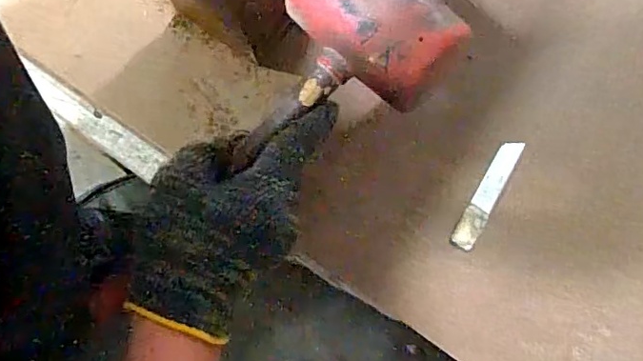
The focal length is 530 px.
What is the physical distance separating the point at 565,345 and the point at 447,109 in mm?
205

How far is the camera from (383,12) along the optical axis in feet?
0.964

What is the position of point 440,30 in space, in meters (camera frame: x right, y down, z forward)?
(0.065, -0.082, 0.289)

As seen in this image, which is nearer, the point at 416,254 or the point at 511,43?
the point at 416,254

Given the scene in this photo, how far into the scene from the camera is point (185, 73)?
19.06 inches

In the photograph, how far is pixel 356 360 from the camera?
0.526m

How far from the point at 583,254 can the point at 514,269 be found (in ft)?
0.182

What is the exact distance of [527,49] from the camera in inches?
18.63

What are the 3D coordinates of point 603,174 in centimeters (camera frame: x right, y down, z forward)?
(23.1, -0.5, 43.6)

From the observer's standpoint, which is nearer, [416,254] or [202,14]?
[416,254]

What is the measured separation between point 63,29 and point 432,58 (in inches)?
14.86

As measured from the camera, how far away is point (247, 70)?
1.579ft

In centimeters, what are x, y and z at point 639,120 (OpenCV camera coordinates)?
(26.8, -5.1, 44.8)

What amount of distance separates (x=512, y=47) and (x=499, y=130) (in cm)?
8.3

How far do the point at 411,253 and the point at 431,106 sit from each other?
0.415 feet

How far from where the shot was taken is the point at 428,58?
28.8 cm

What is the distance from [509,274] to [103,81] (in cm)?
39.1

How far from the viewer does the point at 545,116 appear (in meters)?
0.451

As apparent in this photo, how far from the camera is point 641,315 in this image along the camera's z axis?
40.2cm

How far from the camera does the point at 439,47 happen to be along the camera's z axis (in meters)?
0.287
